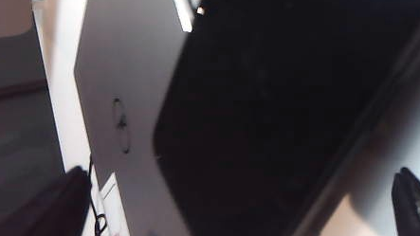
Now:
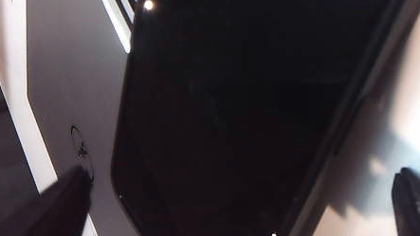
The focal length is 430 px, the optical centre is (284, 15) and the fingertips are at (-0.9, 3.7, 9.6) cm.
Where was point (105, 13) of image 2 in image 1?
out of view
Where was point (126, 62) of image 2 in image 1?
[184, 38]
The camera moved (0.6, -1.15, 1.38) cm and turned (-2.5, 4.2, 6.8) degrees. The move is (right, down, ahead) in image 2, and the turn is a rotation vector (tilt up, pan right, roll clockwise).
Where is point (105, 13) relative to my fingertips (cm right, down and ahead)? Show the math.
In image 1: out of view, so can't triangulate
Estimated depth ~ 17.2 cm
Right of the camera = (x - centre x) * depth / focal length = (105 - 284) * 17.2 / 430 = -7.2 cm
Down from the camera = (y - centre y) * depth / focal length = (13 - 15) * 17.2 / 430 = -0.1 cm
Offset = (right, down, depth) - fingertips = (-7.2, -0.1, 17.2) - (-0.9, 3.7, 9.6) = (-6.3, -3.8, 7.6) cm
Would the fingertips close on that exact spot? no
